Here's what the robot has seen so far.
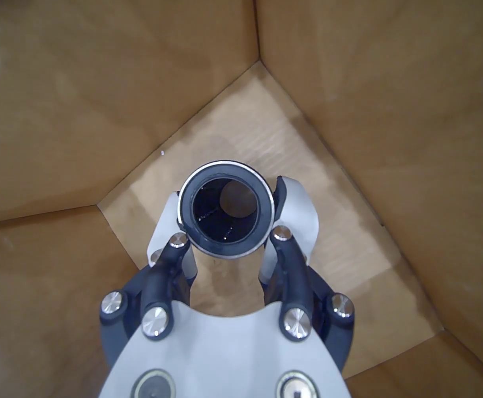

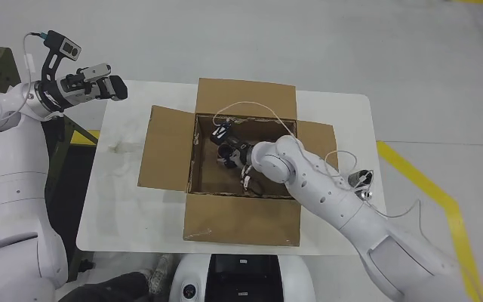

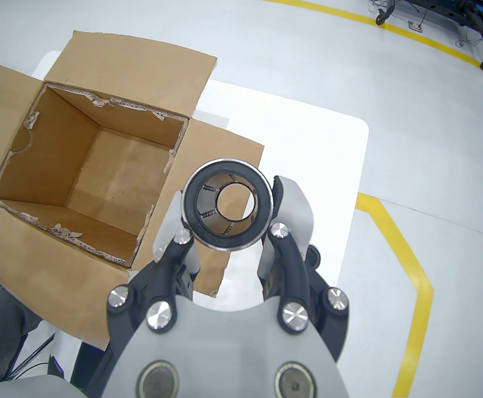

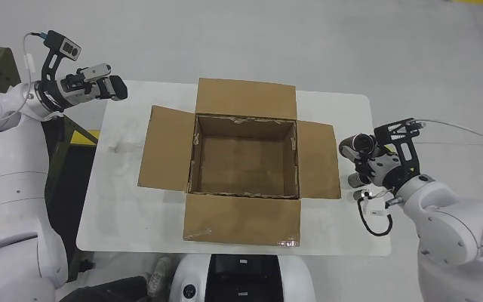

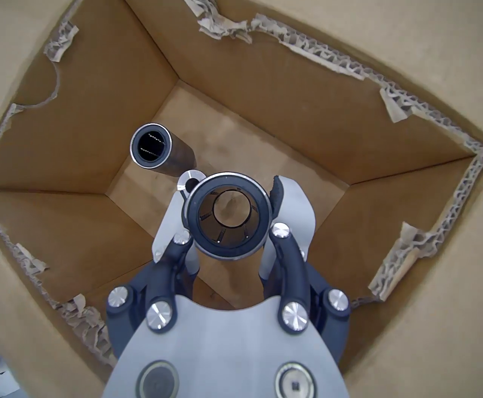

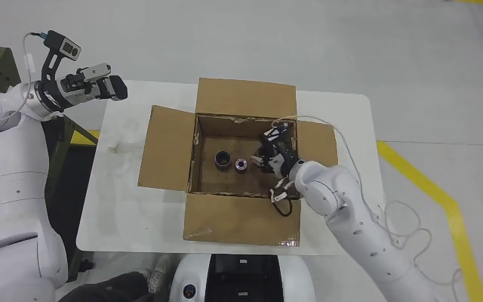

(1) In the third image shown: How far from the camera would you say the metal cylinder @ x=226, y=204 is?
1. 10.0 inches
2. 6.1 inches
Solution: 1. 10.0 inches
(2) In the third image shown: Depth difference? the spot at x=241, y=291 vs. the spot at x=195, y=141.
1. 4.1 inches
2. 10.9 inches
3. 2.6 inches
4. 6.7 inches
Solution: 1. 4.1 inches
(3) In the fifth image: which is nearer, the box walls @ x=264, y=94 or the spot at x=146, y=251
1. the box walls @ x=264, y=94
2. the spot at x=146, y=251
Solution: 1. the box walls @ x=264, y=94
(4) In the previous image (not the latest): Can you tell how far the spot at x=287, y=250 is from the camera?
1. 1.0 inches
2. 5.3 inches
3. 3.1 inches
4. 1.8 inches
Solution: 3. 3.1 inches
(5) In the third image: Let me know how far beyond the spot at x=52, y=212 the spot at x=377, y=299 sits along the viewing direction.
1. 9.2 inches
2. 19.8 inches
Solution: 2. 19.8 inches
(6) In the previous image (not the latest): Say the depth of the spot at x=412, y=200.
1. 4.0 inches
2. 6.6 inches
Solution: 1. 4.0 inches
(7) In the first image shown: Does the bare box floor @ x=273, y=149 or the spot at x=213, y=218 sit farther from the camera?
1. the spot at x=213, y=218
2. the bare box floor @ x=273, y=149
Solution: 2. the bare box floor @ x=273, y=149
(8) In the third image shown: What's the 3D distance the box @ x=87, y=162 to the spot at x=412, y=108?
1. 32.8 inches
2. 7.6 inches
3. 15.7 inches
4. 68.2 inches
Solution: 4. 68.2 inches
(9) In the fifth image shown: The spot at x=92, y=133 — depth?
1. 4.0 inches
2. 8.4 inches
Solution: 2. 8.4 inches
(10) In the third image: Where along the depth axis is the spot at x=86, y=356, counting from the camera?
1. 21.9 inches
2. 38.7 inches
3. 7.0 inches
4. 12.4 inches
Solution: 1. 21.9 inches
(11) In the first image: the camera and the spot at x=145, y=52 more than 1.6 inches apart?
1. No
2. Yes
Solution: 2. Yes
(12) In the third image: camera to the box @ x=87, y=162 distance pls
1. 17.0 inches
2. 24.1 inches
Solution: 1. 17.0 inches
